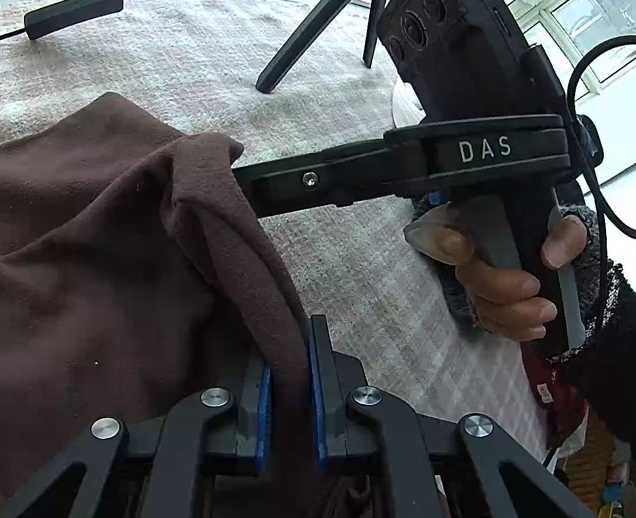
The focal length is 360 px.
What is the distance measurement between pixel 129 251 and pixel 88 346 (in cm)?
3.9

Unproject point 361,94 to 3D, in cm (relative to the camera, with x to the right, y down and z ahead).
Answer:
(4.7, -16.9, 34.2)

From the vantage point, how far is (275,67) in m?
0.242

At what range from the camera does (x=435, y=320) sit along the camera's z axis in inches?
10.93

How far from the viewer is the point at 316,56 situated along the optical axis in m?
0.318

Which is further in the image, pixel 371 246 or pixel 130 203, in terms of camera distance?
pixel 371 246

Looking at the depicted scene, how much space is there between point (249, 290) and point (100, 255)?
0.219ft

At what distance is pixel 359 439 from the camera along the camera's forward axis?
0.071 meters

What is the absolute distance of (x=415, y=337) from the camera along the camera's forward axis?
0.255m

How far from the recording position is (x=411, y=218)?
307 millimetres

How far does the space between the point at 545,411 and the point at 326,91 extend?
1.507ft

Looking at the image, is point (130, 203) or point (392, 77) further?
point (392, 77)

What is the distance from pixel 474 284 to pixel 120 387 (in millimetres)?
159

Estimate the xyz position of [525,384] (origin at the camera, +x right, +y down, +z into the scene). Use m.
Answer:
(0.243, 0.150, 0.351)

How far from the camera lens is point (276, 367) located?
0.094m

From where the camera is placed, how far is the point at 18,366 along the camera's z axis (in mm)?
87

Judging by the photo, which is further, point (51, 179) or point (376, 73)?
point (376, 73)
